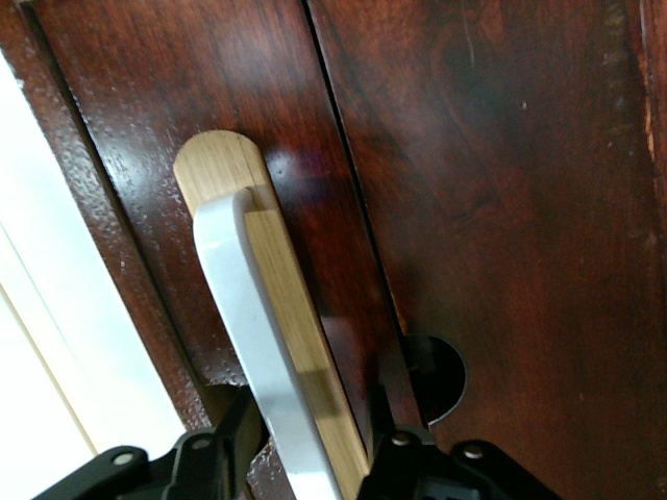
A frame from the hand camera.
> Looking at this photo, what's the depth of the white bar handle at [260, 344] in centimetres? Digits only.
11.9
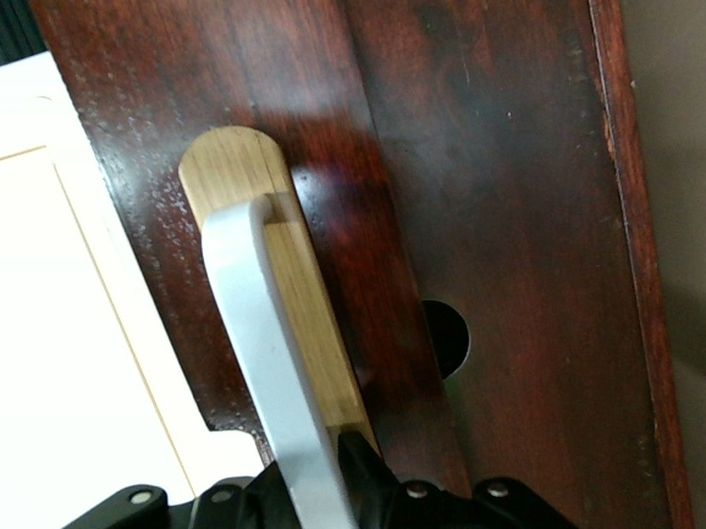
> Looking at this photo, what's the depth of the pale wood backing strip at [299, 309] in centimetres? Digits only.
13.5
